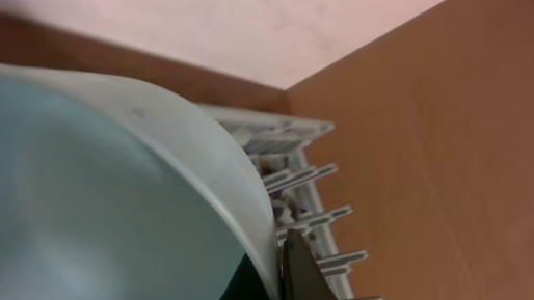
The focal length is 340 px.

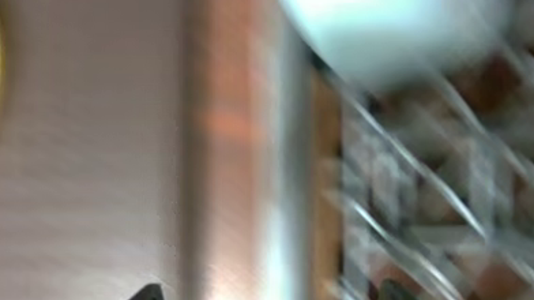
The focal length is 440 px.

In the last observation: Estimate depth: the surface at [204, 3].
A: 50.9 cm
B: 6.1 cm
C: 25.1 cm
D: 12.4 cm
C: 25.1 cm

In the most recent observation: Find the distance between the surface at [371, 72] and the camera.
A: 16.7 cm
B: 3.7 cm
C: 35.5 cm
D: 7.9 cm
A: 16.7 cm

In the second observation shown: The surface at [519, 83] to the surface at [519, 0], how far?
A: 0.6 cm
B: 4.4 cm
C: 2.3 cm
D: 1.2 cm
B: 4.4 cm

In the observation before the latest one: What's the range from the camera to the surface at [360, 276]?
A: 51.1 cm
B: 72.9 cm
A: 51.1 cm

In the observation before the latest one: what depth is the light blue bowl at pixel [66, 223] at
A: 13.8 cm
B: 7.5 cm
A: 13.8 cm

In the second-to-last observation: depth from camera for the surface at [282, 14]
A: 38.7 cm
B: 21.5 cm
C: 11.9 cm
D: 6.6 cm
A: 38.7 cm

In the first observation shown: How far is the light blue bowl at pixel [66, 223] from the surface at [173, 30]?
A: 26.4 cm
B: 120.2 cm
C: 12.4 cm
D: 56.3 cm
A: 26.4 cm

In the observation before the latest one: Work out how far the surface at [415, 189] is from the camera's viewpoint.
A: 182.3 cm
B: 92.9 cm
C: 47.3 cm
C: 47.3 cm

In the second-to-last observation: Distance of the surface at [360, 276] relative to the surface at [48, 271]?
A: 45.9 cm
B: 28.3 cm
A: 45.9 cm

